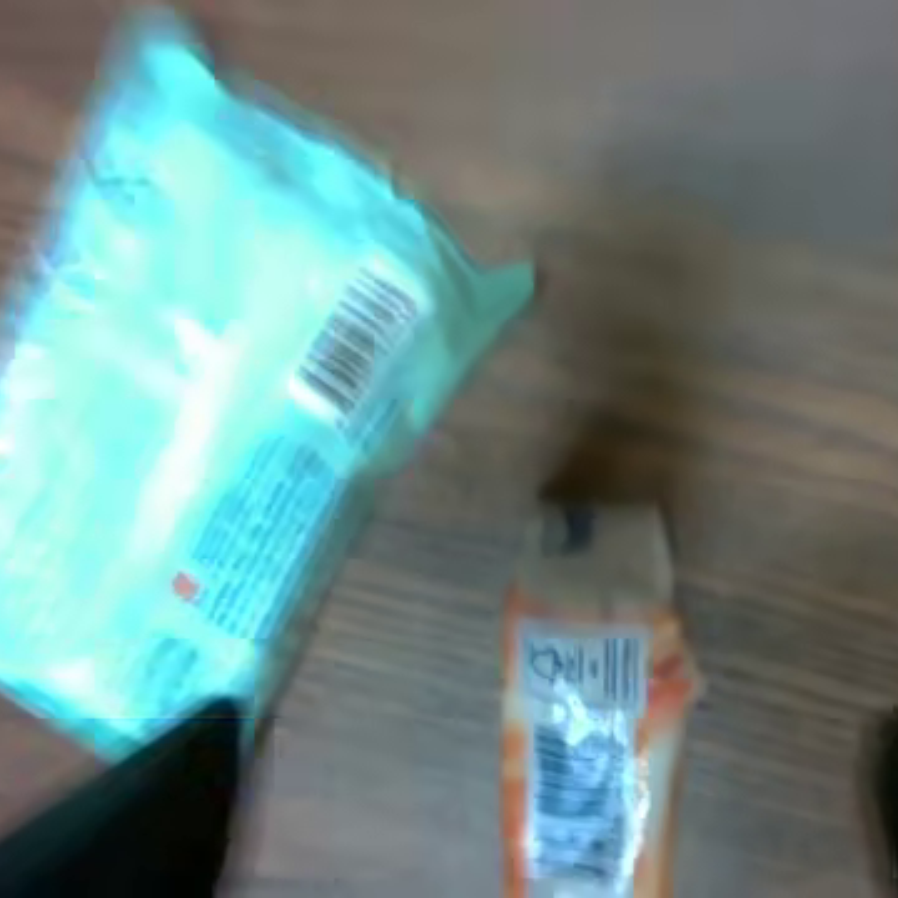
The way the barcode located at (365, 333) must go, vertically in the frame, to land at the orange packet located at (604, 682) is down.
Moving the orange packet located at (604, 682) over to the teal plastic packet located at (250, 320) requires a horizontal shift in the frame to the left.
the on-screen vertical direction for getting the orange packet located at (604, 682) to the teal plastic packet located at (250, 320) is up
direction to move the barcode to reach the orange packet located at (604, 682), left or right: right
